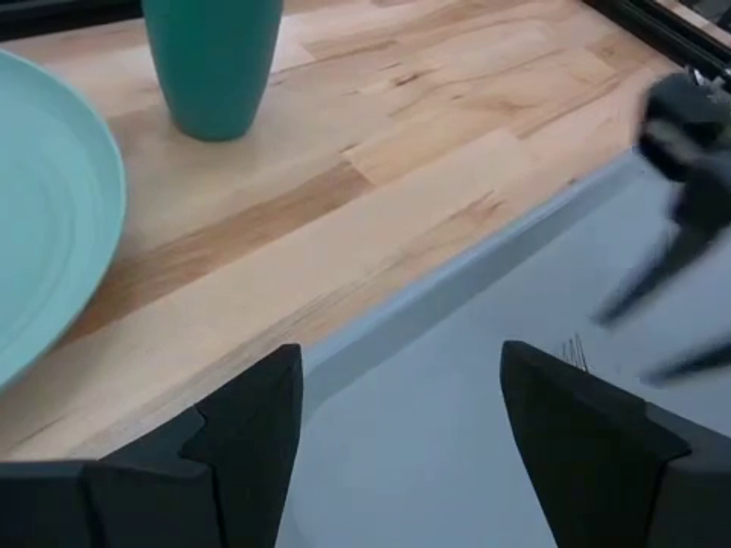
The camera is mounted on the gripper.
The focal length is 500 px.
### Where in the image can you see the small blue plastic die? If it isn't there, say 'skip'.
skip

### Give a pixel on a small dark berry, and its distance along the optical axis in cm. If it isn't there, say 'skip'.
skip

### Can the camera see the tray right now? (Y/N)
Y.

